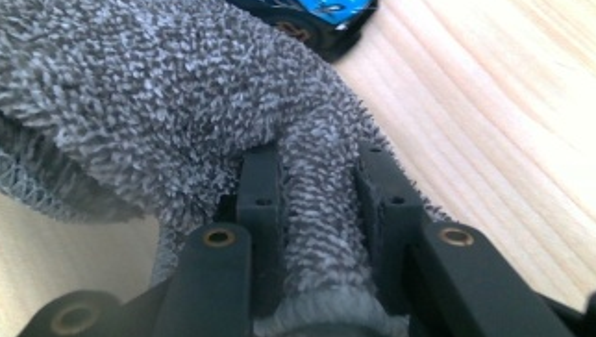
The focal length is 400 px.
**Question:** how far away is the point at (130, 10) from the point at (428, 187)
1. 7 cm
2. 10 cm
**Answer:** 2. 10 cm

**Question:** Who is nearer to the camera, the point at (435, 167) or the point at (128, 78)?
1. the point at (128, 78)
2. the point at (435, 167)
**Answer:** 1. the point at (128, 78)

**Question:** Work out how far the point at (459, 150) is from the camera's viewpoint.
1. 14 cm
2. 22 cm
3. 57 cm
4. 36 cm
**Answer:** 1. 14 cm

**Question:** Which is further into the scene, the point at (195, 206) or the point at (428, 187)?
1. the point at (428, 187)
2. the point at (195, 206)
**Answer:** 1. the point at (428, 187)

